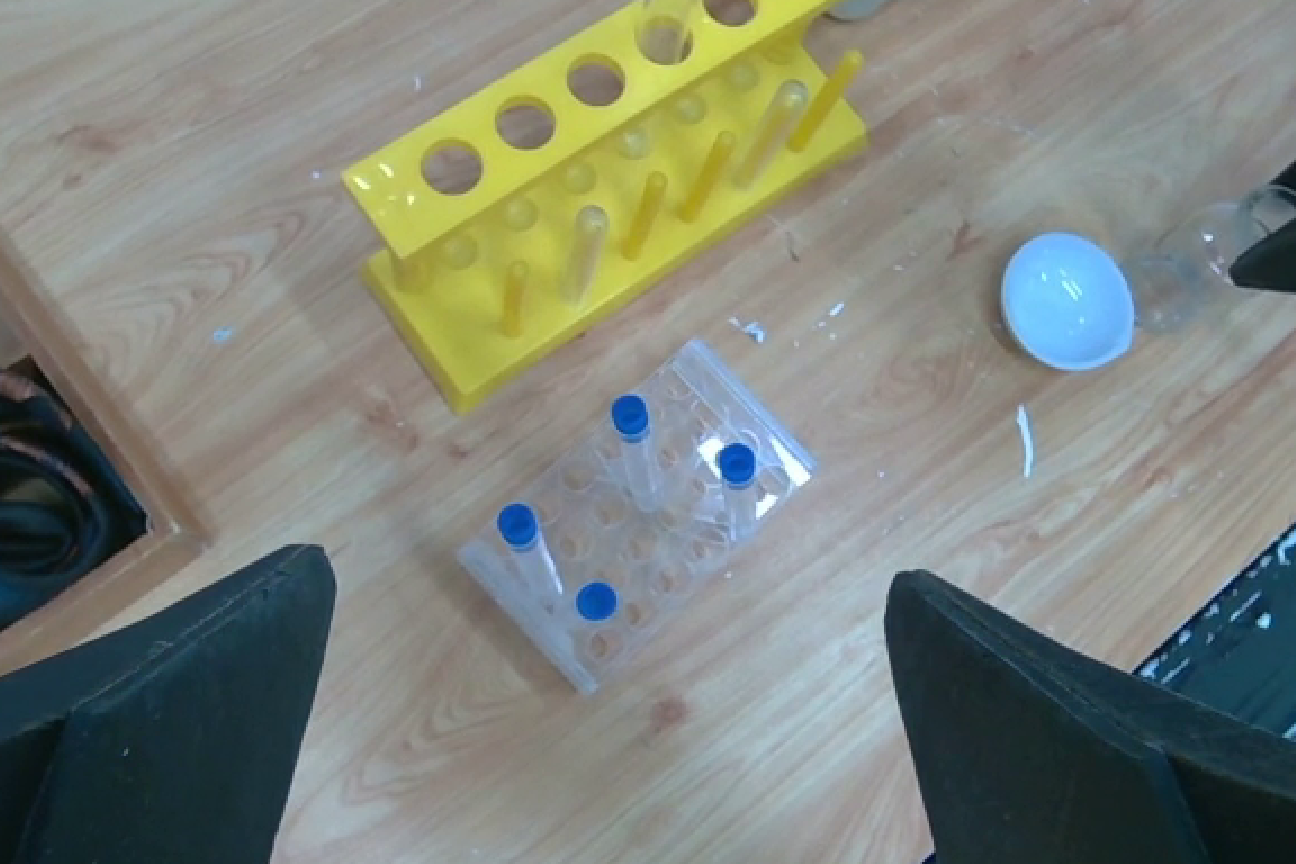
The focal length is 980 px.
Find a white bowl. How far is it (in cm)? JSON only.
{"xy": [1065, 289], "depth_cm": 44.7}
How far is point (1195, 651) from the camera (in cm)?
44.1
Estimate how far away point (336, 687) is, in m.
0.391
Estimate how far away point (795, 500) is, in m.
0.429
